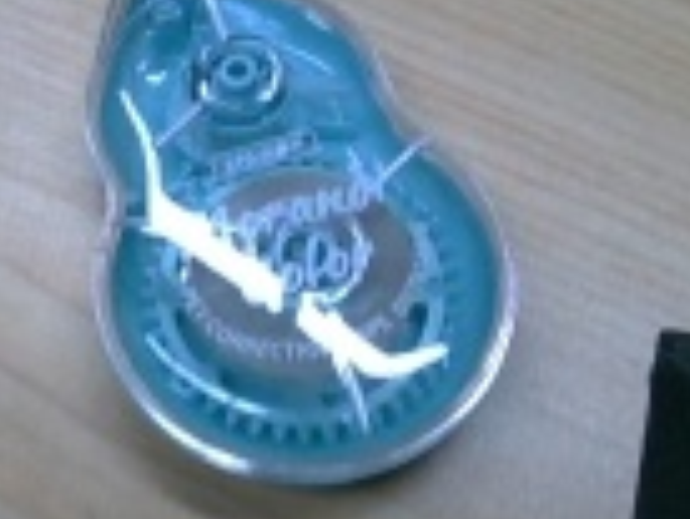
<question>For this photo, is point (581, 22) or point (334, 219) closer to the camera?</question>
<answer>point (334, 219)</answer>
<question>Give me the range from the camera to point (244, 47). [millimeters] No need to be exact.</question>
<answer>149 mm</answer>
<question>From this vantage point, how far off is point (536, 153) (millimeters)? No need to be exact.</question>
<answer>163 mm</answer>
